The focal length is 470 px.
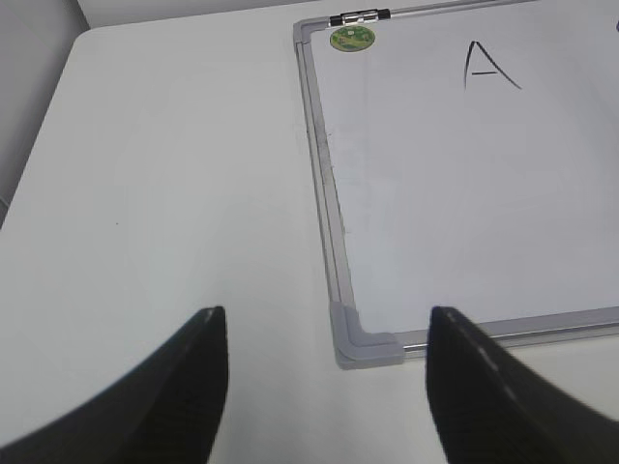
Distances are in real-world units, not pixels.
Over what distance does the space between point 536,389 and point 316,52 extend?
0.540 metres

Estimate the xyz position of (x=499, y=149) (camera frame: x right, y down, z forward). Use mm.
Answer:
(179, -63, 451)

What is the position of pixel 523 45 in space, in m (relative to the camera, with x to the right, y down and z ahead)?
(0.241, -0.192, 0.541)

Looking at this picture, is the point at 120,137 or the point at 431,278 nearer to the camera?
the point at 431,278

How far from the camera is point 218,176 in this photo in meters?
0.465

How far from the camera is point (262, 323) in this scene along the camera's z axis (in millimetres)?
368

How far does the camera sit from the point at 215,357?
0.349 feet

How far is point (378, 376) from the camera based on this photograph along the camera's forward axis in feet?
1.103

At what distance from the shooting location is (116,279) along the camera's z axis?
402 mm

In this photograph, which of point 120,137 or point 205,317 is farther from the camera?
point 120,137

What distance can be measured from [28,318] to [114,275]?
7.2cm

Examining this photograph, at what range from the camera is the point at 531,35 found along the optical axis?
0.552 m

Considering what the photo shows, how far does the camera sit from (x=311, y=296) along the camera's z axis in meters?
0.377

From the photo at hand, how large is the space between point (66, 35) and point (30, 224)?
0.318m

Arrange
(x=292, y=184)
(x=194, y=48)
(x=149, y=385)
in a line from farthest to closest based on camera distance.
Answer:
(x=194, y=48) > (x=292, y=184) > (x=149, y=385)

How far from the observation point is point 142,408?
7.5 centimetres

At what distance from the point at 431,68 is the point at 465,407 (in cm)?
49.6

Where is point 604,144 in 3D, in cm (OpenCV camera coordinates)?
(27.1, -6.6, 44.3)

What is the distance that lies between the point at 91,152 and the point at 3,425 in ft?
0.889

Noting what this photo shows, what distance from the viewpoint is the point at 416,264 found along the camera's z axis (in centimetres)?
38.4

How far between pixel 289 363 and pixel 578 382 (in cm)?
19.7

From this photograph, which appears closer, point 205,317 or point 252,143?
point 205,317

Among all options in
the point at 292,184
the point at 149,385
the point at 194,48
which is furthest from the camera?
the point at 194,48
